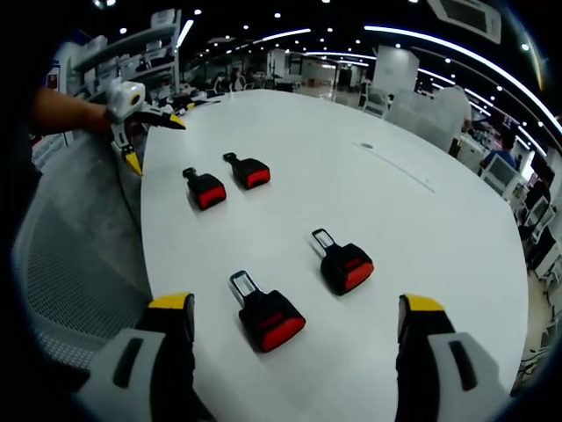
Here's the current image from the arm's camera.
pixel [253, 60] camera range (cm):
435.3
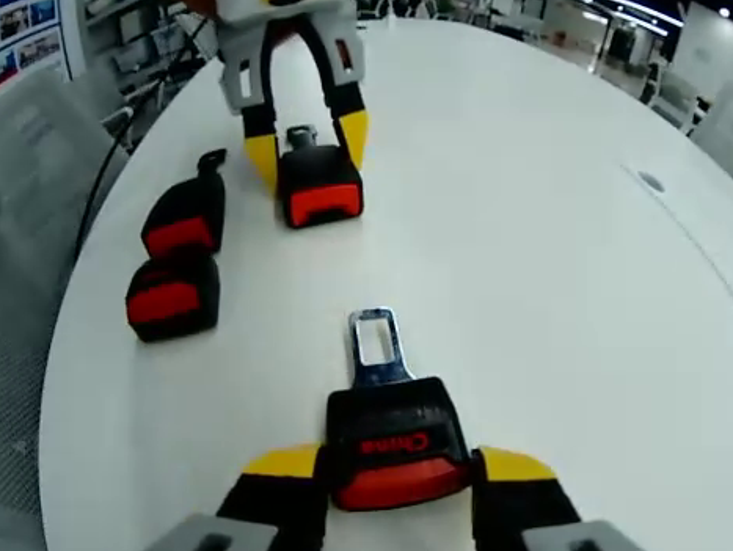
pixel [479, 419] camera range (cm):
12.9
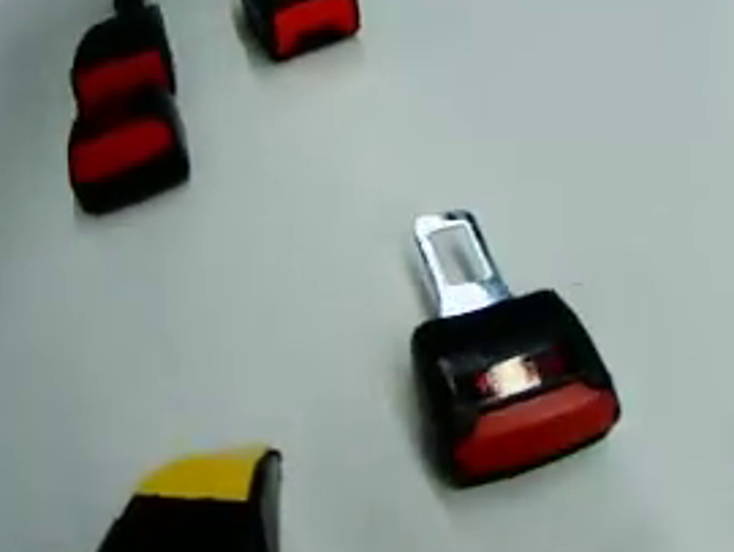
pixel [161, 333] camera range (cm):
19.2
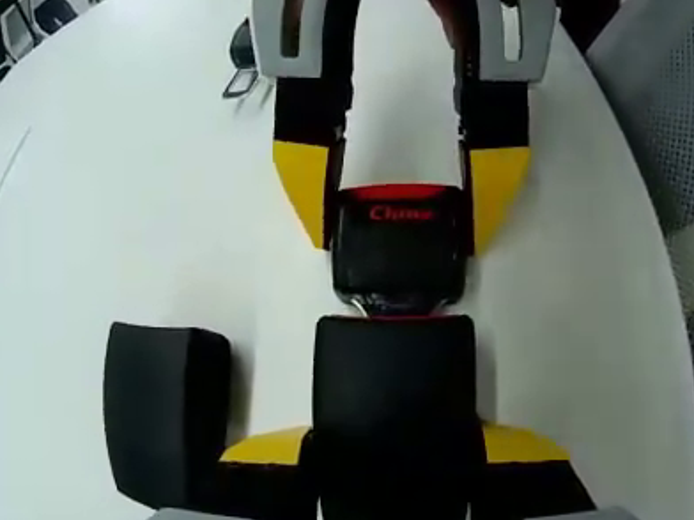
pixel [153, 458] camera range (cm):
11.2
